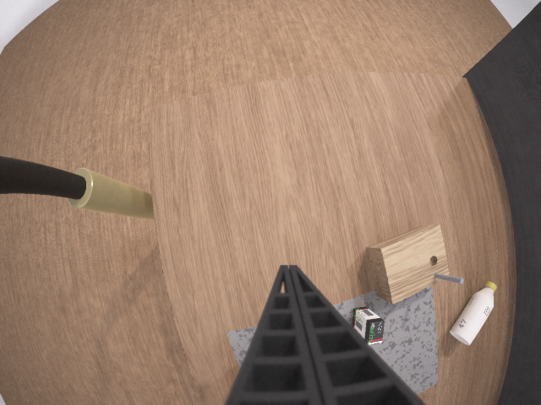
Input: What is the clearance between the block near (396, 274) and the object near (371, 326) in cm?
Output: 3
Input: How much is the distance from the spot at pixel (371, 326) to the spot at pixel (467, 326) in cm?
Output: 26
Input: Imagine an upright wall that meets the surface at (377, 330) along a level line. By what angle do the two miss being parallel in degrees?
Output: 90
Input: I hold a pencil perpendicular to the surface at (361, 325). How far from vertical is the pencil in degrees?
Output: 90
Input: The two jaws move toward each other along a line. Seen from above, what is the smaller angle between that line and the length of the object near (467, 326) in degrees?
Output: 48
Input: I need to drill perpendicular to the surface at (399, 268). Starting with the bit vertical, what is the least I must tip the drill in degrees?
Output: 0
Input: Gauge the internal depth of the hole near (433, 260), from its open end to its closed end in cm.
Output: 1
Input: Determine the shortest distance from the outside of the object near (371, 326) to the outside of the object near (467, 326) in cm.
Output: 21
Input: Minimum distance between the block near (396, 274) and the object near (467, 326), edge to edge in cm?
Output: 14
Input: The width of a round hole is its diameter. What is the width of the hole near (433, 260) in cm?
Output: 2
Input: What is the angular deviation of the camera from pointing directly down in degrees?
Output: 8
